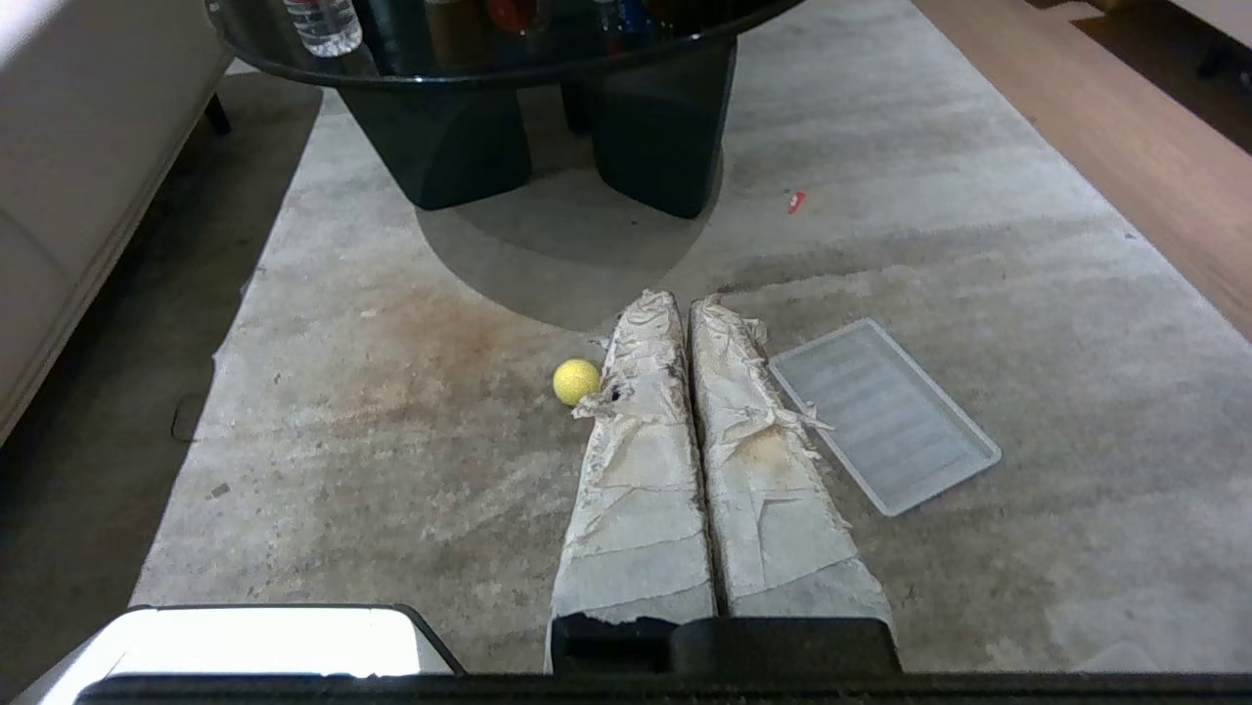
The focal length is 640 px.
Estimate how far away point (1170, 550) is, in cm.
71.5
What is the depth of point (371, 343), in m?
1.033
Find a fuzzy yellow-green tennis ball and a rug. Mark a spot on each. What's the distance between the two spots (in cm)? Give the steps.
Fuzzy yellow-green tennis ball: pixel (575, 378), depth ≈ 88.3 cm
Rug: pixel (376, 486), depth ≈ 86.7 cm
Gap across the image ≈ 30.9 cm
Depth gap = 88.3 - 86.7 = 1.6 cm
Total distance = sqrt(gap across the image^2 + depth gap^2) = sqrt(30.9^2 + 1.6^2) = 30.9 cm
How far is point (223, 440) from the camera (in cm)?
93.8
